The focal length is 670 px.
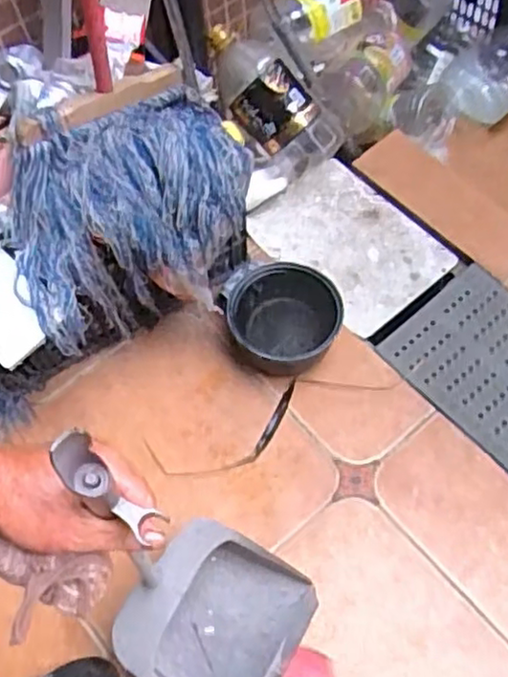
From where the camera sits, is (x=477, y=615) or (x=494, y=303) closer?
(x=477, y=615)

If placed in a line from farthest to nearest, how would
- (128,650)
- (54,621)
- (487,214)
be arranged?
(487,214) > (54,621) > (128,650)

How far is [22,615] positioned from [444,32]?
177.4 cm

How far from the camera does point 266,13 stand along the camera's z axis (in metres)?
1.550

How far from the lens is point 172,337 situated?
1.300 metres

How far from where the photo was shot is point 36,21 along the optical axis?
145.0 centimetres

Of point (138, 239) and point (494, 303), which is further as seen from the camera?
point (494, 303)

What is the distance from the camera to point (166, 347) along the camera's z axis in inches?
50.79

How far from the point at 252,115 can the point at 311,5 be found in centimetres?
38.9

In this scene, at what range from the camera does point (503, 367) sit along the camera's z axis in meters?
1.224

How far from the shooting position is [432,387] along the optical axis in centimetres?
122.2

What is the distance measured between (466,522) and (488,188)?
0.758 m

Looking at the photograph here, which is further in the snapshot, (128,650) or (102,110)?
(102,110)

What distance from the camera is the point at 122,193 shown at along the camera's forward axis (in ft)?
3.450

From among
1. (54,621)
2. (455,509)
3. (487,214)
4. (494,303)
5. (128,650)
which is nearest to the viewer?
(128,650)

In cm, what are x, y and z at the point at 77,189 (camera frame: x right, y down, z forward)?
(-27.1, -22.6, 103.2)

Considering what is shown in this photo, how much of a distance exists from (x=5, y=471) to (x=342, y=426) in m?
0.847

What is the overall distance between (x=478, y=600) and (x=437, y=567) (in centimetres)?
7.5

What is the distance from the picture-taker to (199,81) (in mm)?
1226

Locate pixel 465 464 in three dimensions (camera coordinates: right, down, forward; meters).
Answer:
(0.364, 0.218, 1.150)

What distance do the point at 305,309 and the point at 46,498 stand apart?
2.924 feet

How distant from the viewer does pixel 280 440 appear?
1.168m

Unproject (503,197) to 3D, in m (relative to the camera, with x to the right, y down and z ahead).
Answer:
(0.542, -0.304, 1.475)
